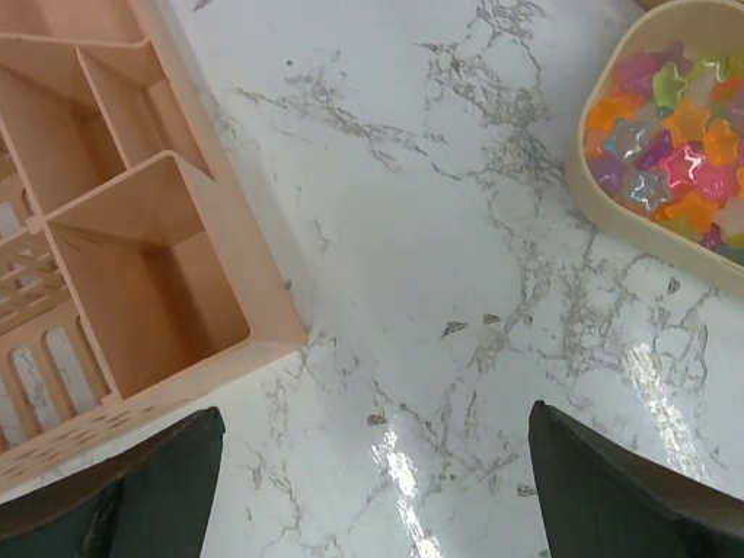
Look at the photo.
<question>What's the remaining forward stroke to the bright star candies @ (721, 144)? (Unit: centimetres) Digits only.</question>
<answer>16.3</answer>
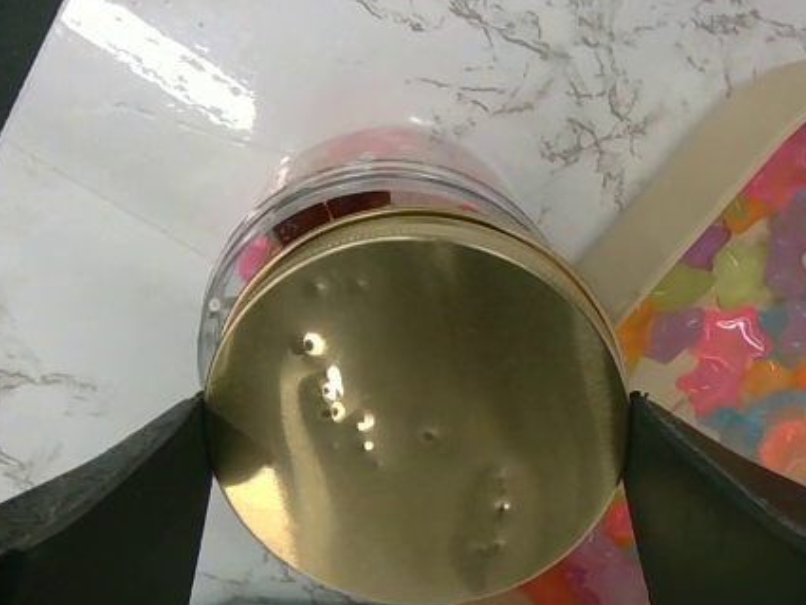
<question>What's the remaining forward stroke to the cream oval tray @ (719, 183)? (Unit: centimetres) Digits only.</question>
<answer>5.3</answer>
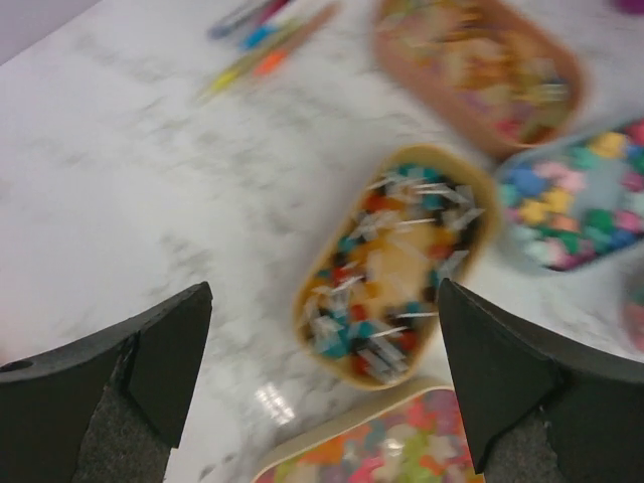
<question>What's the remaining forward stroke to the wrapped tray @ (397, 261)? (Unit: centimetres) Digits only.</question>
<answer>11.8</answer>
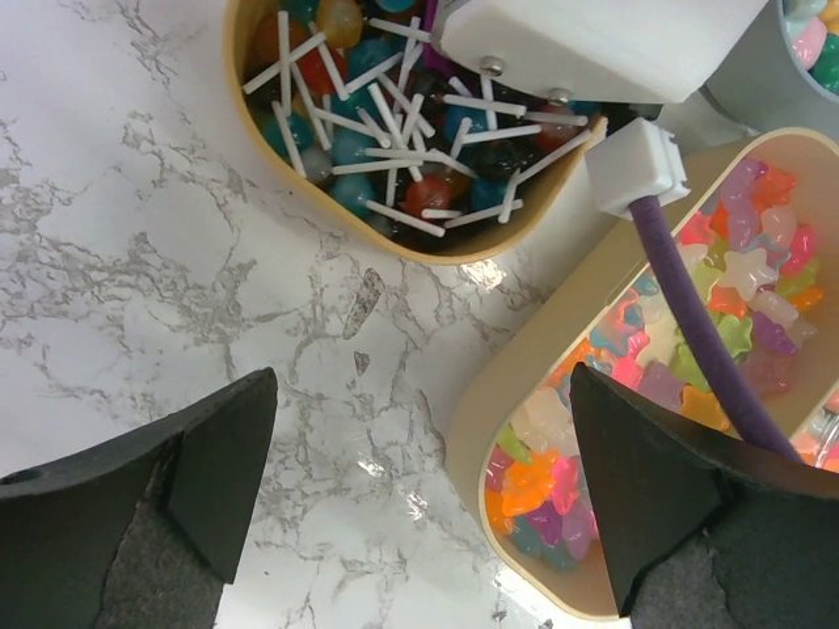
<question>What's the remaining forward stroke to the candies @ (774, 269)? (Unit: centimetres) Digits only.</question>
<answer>6.7</answer>
